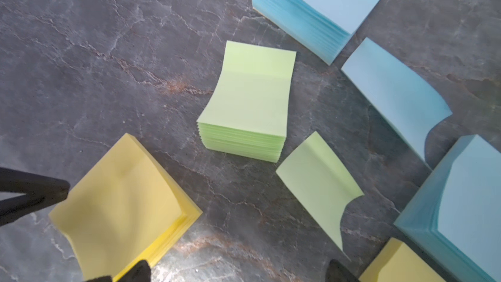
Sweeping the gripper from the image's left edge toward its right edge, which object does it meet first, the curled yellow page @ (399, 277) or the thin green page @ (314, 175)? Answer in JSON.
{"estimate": "the thin green page"}

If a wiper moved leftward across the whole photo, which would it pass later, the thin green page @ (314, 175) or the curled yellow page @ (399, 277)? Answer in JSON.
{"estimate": "the thin green page"}

